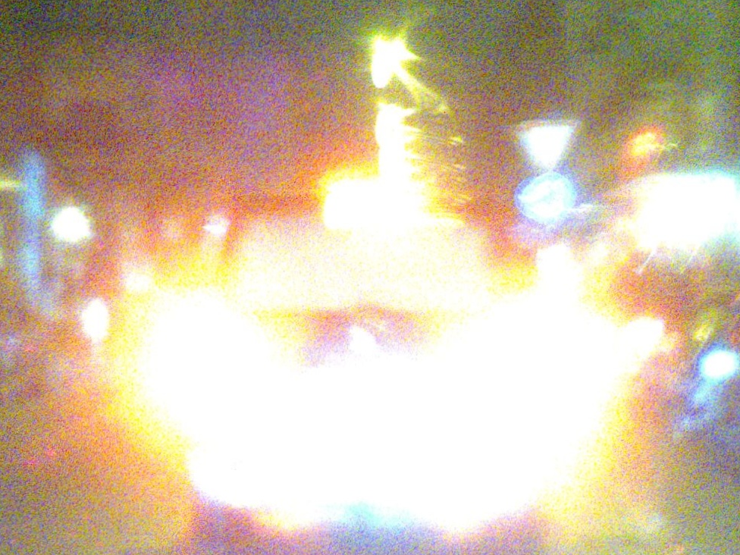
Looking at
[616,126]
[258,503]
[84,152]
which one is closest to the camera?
[258,503]

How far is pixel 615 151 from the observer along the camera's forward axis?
37.4 m

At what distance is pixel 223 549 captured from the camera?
12.9 m

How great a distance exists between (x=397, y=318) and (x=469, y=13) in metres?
24.7

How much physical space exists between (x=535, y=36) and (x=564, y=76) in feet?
2.33

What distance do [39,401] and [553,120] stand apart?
12.6 metres

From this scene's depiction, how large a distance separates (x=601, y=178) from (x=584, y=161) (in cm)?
35

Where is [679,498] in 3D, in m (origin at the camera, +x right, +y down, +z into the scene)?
(2.09, 1.48, 17.42)

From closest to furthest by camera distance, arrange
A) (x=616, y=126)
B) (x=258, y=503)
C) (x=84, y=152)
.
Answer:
1. (x=258, y=503)
2. (x=616, y=126)
3. (x=84, y=152)

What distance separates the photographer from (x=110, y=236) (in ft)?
239

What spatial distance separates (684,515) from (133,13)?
2253 inches

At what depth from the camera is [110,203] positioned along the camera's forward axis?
7266 cm

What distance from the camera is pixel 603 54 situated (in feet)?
122

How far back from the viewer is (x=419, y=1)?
3744 cm

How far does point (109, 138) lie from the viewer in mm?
71763

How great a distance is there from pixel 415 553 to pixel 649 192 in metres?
24.9

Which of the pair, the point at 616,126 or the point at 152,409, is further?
the point at 616,126

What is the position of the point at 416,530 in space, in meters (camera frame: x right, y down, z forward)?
(0.23, 1.26, 13.00)

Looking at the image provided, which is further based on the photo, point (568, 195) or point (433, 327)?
point (568, 195)

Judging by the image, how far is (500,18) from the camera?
37.5 meters

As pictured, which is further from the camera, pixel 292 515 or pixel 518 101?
pixel 518 101

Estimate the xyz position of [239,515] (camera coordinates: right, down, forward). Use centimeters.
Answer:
(-65, 118, 1295)

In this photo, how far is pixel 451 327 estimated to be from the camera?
1298 cm
